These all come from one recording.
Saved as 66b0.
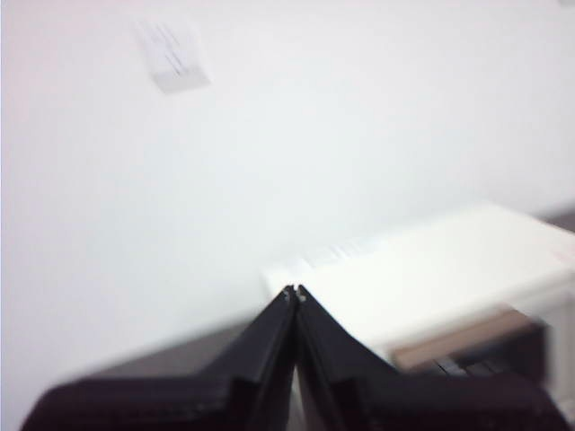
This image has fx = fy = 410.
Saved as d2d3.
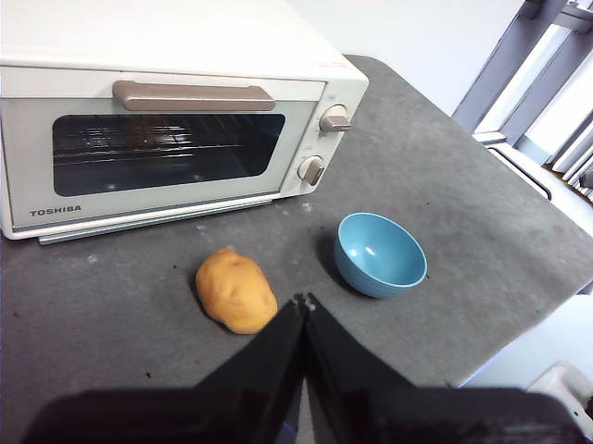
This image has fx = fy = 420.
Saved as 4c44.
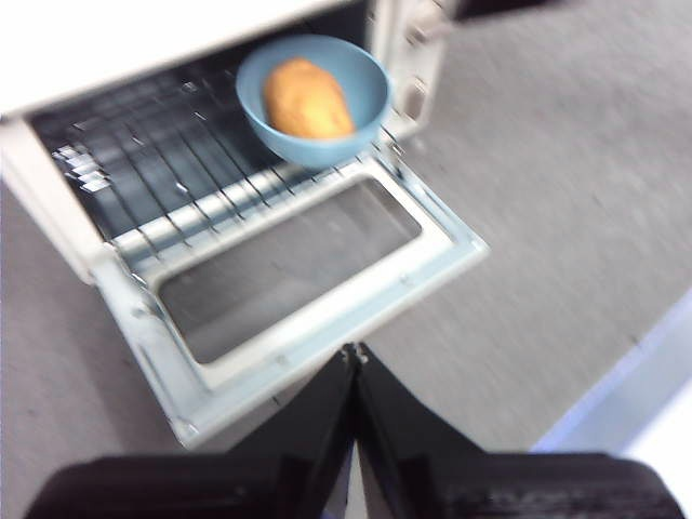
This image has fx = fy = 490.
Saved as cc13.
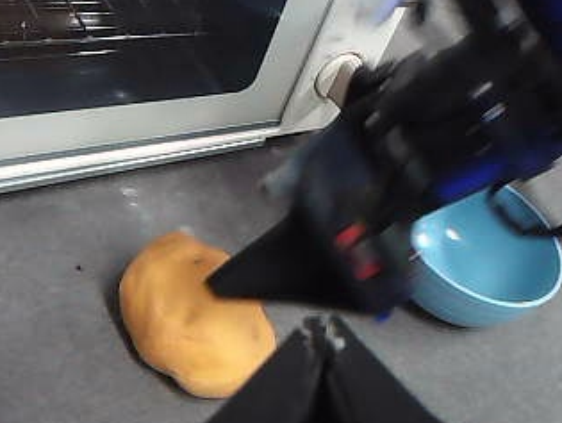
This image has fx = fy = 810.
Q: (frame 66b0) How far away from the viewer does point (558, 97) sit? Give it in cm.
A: Roughly 88.6 cm.
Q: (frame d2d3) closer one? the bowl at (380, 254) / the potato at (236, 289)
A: The potato sits closer.
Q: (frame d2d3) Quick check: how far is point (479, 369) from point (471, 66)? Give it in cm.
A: About 132.0 cm, straight-line.
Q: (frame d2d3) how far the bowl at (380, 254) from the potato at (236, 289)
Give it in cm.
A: They're about 23.4 cm apart.
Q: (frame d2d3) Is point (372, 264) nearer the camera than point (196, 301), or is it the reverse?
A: Closer: point (196, 301)
